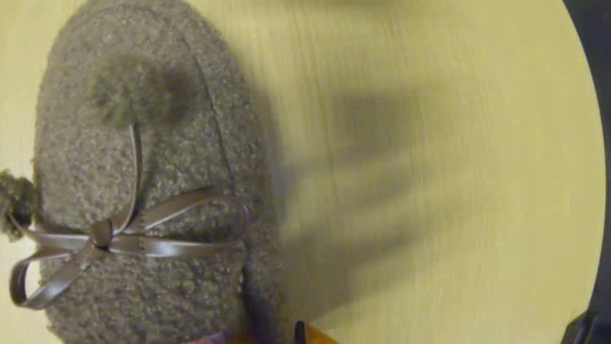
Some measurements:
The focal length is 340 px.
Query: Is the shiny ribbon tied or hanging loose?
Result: It is tied in a bow.
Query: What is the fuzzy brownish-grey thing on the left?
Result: It looks like a soft, fuzzy slipper.
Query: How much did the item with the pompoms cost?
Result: The photo can't tell me that.
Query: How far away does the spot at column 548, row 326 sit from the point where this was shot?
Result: 8.4 in from the camera.
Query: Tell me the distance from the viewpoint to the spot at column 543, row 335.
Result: I'd say 8.4 in.
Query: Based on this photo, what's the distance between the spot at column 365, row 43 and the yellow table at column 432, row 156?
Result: Looks like 3.2 in.
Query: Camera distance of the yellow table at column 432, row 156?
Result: About 7.2 in.
